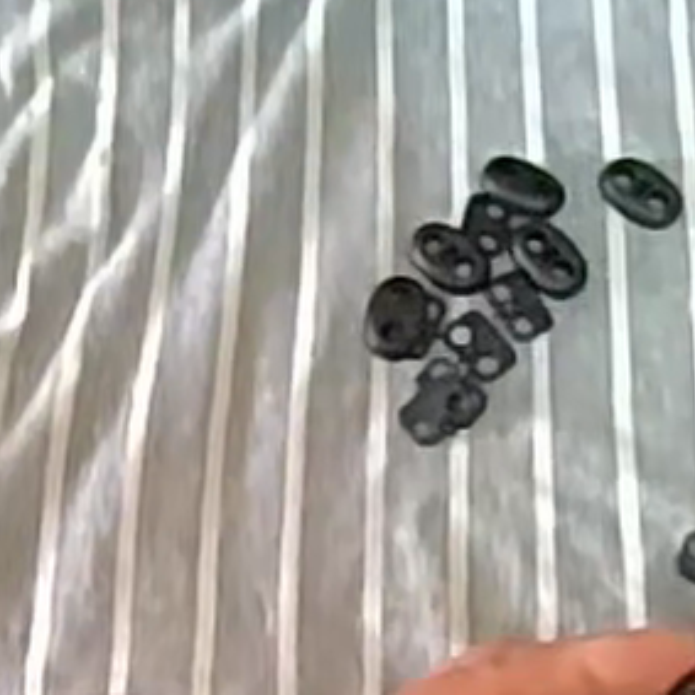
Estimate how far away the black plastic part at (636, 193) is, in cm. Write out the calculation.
Endpoints: (606, 164), (676, 222)
Real size ≈ 2.3 cm
Size in the image = √((676 − 606)² + (222 − 164)²) = 91 px
Focal length ≈ 1820 px
Distance from the camera = focal length × real size ÷ size in the image = 1820 × 2.3 ÷ 91 = 46.0 cm
